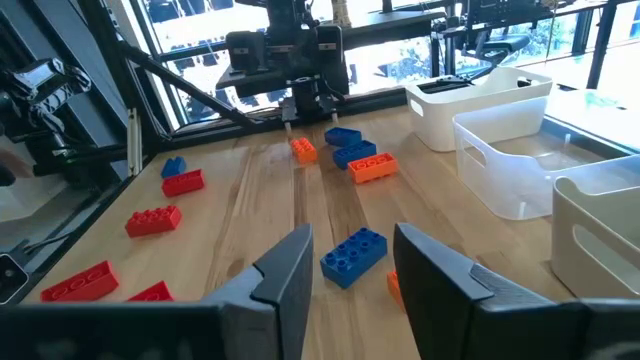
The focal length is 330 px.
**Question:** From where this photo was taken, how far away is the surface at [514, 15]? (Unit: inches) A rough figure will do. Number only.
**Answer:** 87

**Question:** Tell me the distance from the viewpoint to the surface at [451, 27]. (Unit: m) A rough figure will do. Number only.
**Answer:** 2.34

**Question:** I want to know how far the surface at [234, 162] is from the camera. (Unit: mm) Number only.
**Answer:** 613

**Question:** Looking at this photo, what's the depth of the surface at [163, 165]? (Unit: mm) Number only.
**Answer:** 665

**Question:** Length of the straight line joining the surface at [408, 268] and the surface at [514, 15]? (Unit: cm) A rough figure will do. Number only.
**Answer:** 271

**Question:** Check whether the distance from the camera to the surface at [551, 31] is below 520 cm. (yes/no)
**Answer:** yes

